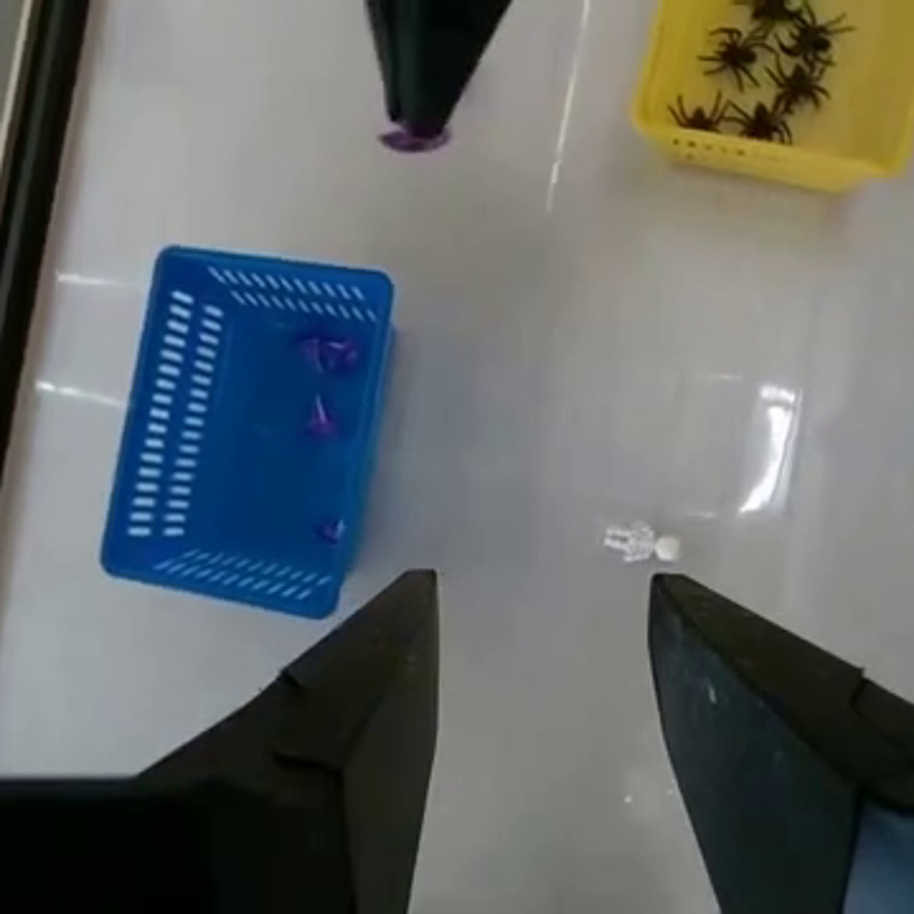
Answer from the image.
fingertip-to-yellow basket at pixel (874, 123) displacement	right by 7 inches; up by 3 inches; forward by 12 inches
jaw tips to the blue basket at pixel (257, 392) forward along the approach axis	12 inches
the blue basket at pixel (257, 392) lateral position vs fingertips	left by 5 inches
